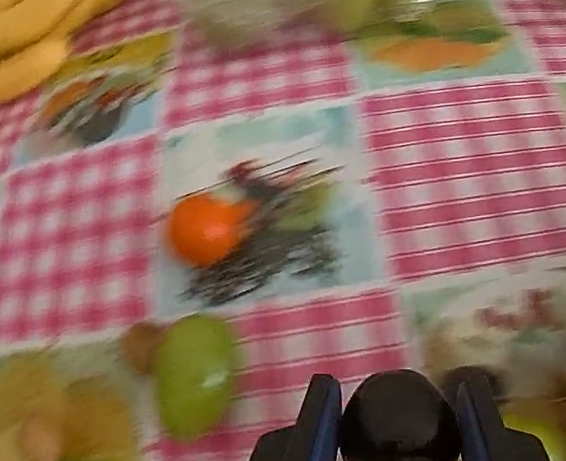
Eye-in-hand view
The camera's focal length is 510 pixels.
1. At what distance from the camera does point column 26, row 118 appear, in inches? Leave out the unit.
14.1
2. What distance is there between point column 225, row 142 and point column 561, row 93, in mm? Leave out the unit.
209
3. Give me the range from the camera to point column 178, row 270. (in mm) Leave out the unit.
262
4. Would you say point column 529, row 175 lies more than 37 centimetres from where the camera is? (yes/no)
no
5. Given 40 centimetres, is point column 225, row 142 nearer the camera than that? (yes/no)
yes
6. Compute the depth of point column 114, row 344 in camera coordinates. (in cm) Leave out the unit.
24.8
